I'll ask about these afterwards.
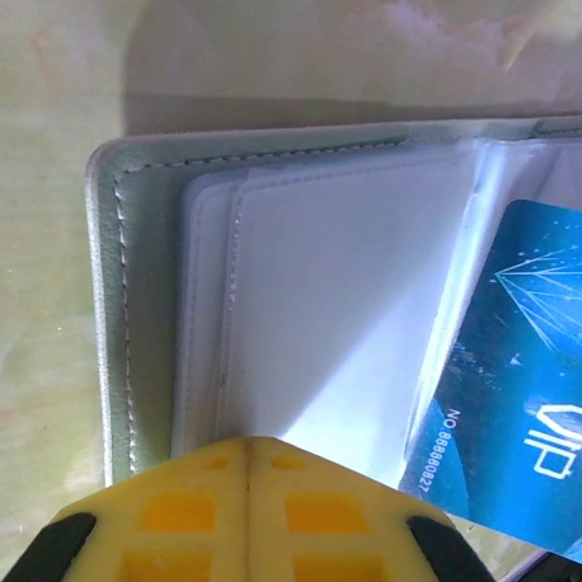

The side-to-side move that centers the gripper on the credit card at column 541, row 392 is 3 inches to the right.
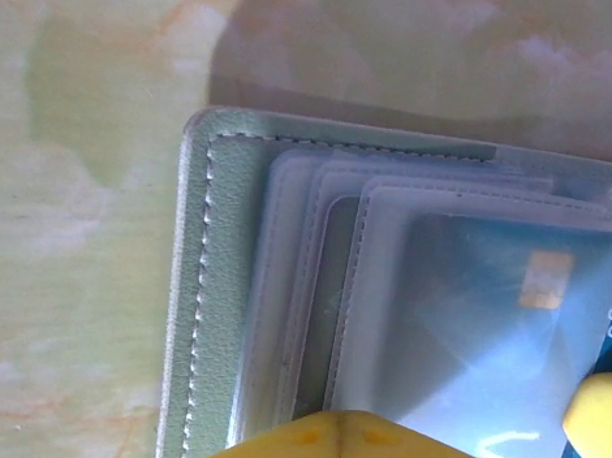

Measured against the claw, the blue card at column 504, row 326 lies right.
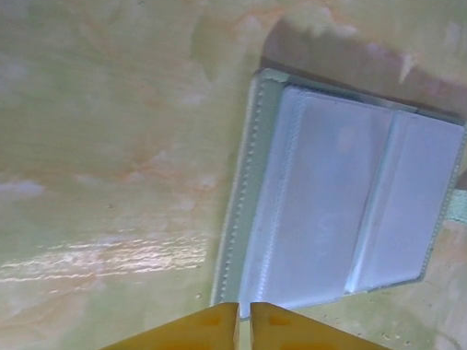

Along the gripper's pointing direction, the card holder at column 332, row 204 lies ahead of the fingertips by 3 inches.
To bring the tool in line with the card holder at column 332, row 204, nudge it right.
